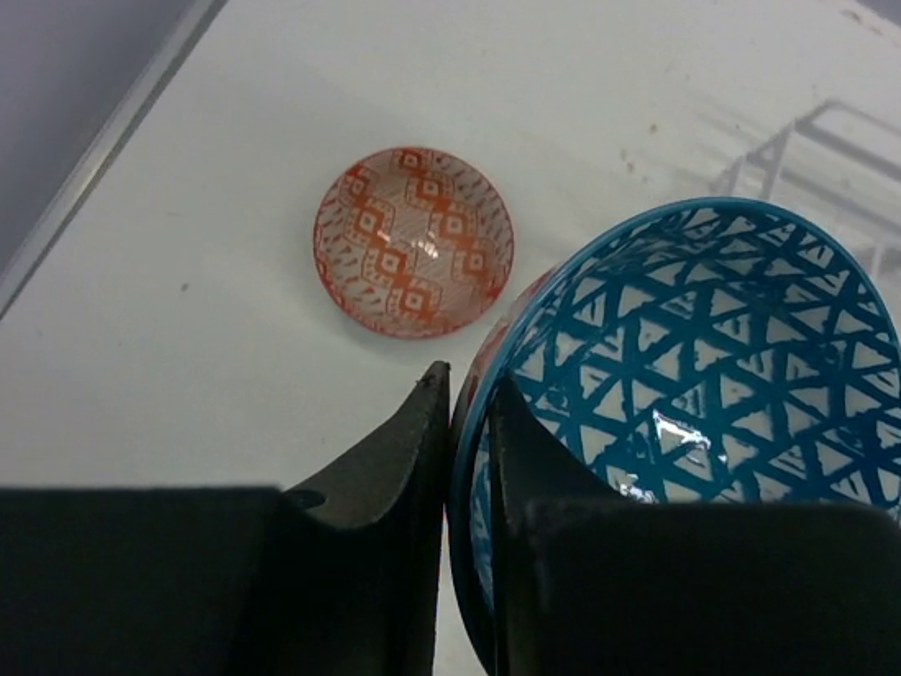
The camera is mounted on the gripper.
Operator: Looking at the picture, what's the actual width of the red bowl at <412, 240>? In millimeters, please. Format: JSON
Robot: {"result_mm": 117}
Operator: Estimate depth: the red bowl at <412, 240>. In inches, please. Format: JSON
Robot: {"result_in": 16.7}
